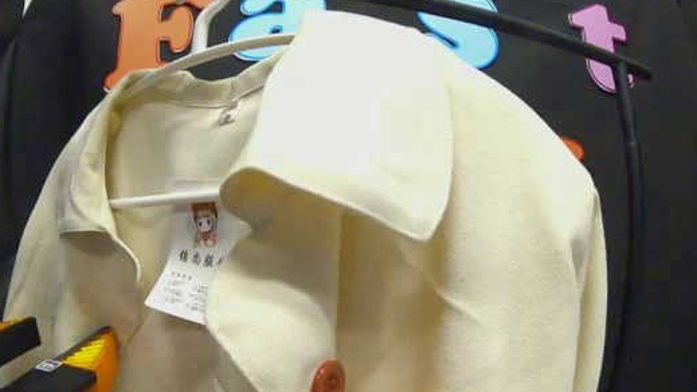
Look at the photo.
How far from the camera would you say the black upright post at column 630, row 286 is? 39.0 cm
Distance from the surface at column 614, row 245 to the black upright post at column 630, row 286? 64.4 cm
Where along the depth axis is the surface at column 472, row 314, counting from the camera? 15.5 cm
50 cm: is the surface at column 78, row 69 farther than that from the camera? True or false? true
